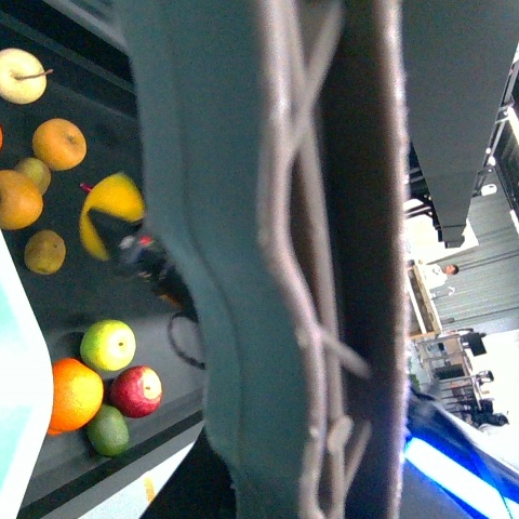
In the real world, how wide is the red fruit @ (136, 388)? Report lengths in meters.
0.077 meters
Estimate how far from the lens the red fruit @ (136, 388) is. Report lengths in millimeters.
650 millimeters
